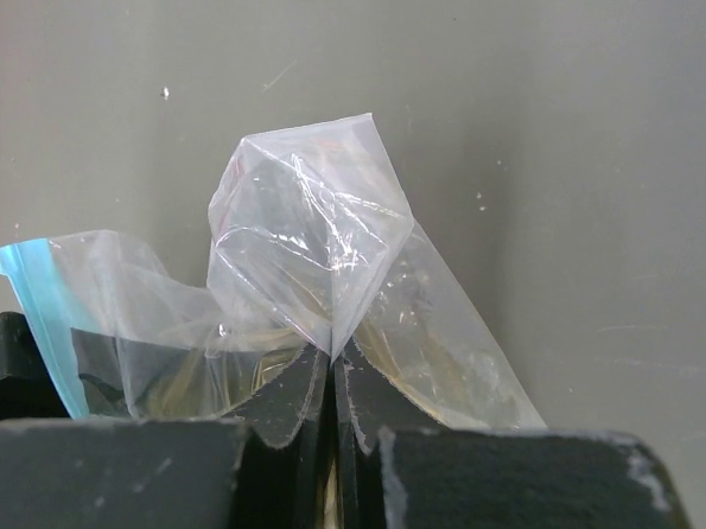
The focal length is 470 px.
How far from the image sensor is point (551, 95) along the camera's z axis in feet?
0.579

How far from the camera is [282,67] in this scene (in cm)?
22.3

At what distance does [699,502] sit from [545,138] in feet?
0.461

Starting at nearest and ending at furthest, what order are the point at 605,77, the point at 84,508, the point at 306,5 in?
1. the point at 84,508
2. the point at 605,77
3. the point at 306,5

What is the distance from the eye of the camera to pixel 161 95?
0.840 feet

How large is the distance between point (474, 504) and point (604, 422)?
172mm

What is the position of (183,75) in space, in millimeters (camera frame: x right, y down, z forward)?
(-92, -102, 249)

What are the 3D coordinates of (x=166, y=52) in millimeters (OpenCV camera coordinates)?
(-102, -116, 253)

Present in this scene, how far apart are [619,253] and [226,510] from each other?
0.176 m

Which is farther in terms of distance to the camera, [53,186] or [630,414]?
[53,186]

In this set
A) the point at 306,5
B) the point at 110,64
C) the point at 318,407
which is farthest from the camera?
the point at 110,64

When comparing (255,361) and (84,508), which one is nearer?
(84,508)

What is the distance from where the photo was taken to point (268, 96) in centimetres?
22.7

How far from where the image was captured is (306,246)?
17.6 centimetres

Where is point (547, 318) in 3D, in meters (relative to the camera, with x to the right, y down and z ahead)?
(0.075, 0.021, 0.180)

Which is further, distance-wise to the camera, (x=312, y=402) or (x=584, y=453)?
(x=312, y=402)

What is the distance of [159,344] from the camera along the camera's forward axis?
0.176 m

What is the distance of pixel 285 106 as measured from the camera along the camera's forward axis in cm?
22.3

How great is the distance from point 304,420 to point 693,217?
156 mm

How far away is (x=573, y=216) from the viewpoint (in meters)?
0.175

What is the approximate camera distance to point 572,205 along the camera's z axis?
175mm

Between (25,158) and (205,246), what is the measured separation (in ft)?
0.548

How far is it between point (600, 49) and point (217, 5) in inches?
7.17
